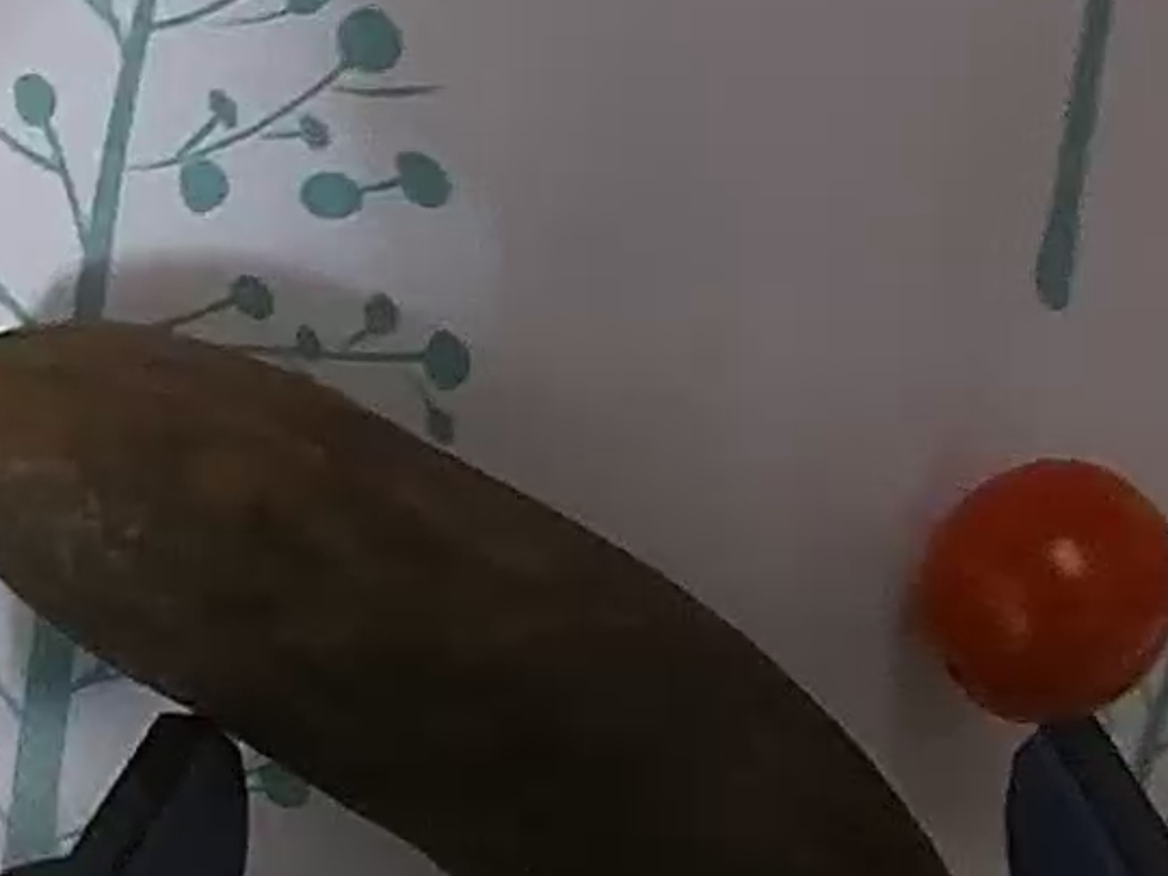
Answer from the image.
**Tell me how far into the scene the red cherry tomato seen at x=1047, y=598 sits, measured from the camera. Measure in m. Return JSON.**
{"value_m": 0.125}

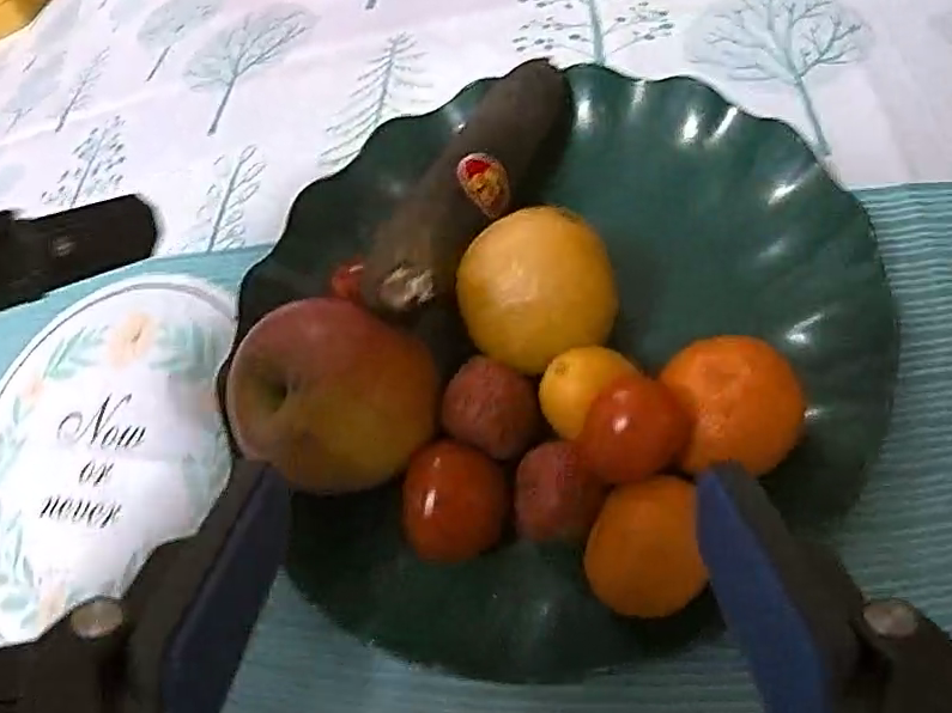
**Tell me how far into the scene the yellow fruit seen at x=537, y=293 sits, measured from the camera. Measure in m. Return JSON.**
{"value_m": 0.222}

